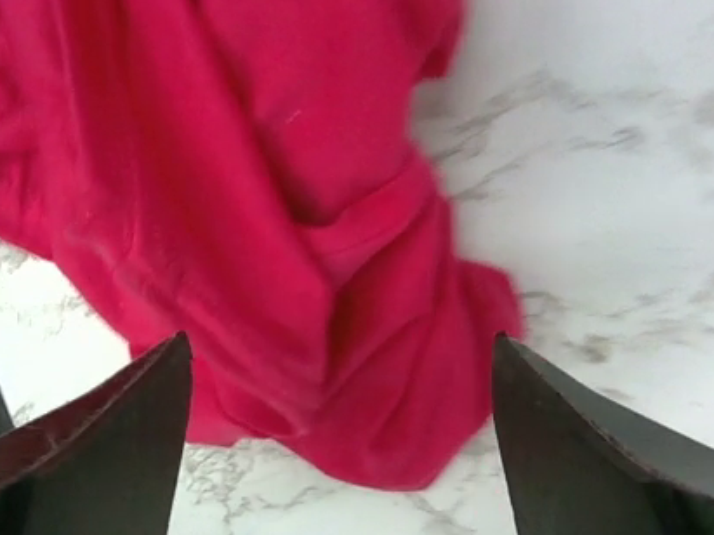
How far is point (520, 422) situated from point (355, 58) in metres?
0.10

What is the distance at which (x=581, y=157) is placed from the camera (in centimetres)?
24.4

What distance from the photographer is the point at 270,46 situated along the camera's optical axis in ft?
0.58

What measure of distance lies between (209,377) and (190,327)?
30 millimetres

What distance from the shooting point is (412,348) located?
229 mm

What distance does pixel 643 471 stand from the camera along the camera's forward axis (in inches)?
3.11

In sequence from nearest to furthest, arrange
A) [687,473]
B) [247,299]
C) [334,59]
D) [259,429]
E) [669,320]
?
[687,473] < [334,59] < [247,299] < [259,429] < [669,320]

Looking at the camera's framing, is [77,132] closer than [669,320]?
Yes

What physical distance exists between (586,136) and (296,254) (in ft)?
0.38

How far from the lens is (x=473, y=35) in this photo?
0.761 feet

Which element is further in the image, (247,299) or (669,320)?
(669,320)

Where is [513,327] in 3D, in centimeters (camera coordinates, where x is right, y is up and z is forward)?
(5.7, -2.2, 24.9)

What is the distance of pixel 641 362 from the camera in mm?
266

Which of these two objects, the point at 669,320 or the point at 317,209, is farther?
the point at 669,320

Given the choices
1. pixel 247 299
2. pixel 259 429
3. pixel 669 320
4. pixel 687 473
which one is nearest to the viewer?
pixel 687 473

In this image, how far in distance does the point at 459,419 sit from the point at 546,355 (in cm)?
4.8

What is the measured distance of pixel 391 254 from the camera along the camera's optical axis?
209 mm

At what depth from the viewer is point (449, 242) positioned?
22.1 cm

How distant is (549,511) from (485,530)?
0.19 m

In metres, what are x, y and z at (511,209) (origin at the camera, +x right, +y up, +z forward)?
(0.056, 0.021, 0.248)

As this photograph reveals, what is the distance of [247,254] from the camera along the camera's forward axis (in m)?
0.20

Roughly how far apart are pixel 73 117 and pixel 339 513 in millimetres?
185

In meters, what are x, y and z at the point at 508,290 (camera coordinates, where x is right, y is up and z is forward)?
(0.055, -0.009, 0.249)
